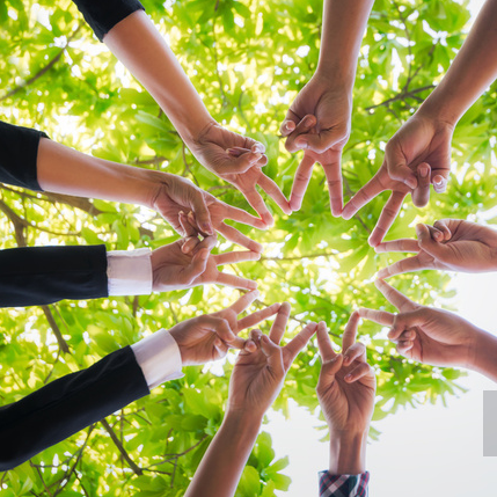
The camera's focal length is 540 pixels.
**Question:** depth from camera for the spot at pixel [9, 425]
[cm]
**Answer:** 67.5

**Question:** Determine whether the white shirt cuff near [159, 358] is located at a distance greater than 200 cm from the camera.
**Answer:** No

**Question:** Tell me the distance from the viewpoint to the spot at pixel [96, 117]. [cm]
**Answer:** 94.0

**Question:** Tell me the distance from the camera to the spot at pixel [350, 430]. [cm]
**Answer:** 81.6

